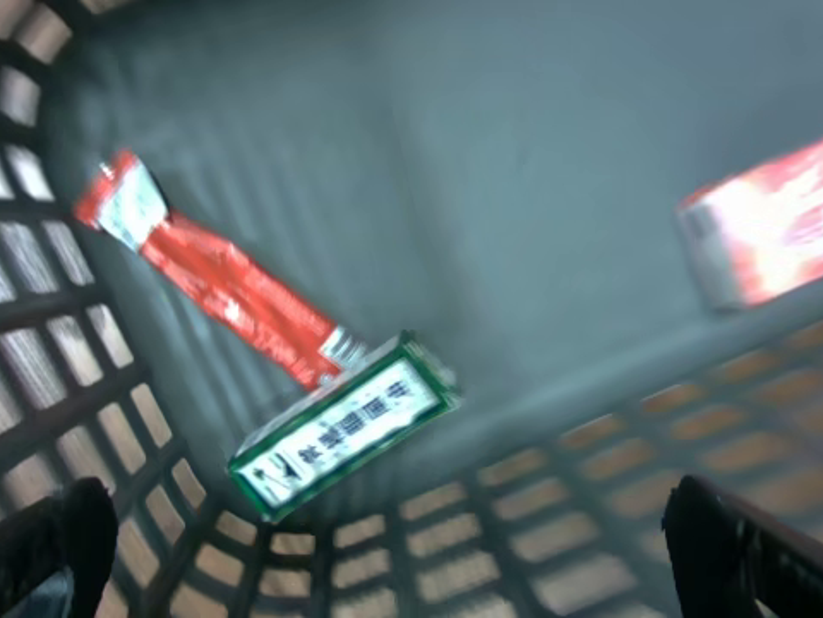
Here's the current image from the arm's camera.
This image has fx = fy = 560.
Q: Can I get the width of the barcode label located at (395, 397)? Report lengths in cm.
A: 2.2 cm wide.
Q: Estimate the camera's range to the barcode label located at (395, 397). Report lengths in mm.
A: About 218 mm from the camera.
